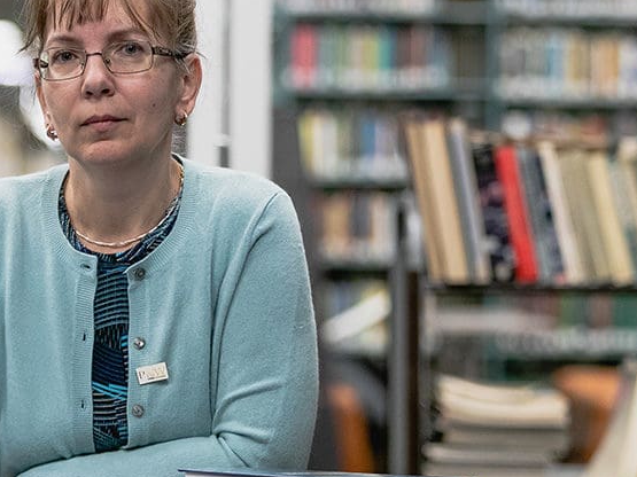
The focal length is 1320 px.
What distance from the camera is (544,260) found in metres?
2.82

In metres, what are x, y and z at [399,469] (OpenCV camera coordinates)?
(0.17, 0.49, 2.82)

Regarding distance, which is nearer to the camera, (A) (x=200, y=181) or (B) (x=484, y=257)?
(A) (x=200, y=181)

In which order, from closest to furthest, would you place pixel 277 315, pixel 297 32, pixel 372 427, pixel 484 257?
pixel 277 315, pixel 484 257, pixel 372 427, pixel 297 32

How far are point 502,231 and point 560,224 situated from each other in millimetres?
128

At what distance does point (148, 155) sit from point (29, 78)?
0.20 m

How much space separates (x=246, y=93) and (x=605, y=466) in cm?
115

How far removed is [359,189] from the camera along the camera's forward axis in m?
6.14

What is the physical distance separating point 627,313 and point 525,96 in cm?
113

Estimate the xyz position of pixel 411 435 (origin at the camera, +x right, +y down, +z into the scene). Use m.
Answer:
(0.20, 0.42, 2.83)

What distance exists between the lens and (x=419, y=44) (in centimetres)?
613

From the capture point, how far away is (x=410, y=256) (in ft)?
9.52

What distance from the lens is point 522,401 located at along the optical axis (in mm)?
2940

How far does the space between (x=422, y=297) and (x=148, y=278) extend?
4.68 ft

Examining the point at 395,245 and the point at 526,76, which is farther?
the point at 526,76

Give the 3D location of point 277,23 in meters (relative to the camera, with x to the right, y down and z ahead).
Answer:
(-0.19, -1.00, 6.11)

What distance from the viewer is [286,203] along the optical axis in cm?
159

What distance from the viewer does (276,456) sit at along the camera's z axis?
1469mm

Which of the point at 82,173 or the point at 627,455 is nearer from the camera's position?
the point at 82,173

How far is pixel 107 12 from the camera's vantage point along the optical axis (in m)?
1.47

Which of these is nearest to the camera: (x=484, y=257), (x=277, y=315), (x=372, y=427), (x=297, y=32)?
(x=277, y=315)

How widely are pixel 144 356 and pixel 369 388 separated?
3.55 metres

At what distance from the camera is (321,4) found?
6.12 meters
